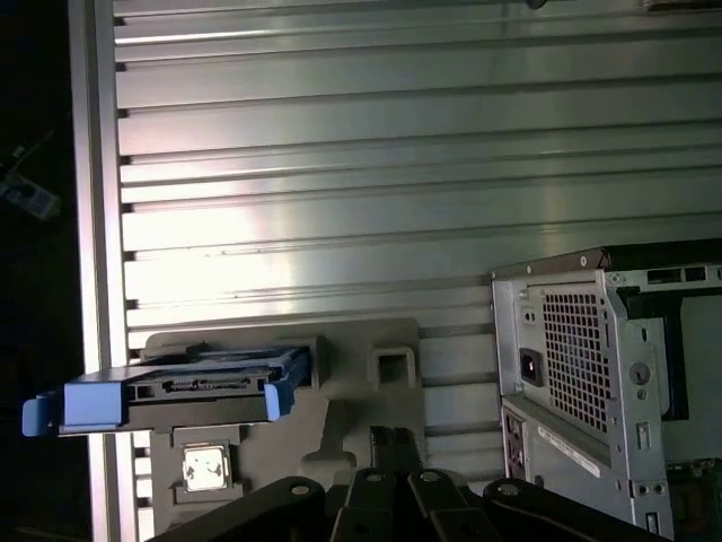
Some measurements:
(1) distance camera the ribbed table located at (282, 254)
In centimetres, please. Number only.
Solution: 36.5
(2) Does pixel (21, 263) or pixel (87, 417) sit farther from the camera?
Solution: pixel (21, 263)
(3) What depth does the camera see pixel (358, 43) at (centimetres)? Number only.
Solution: 37.4
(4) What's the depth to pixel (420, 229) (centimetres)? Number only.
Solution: 36.8
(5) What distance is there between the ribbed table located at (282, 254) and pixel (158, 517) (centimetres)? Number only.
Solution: 22.8
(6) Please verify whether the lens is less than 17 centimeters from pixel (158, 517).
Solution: No
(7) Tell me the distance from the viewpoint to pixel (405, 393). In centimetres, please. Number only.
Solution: 35.8
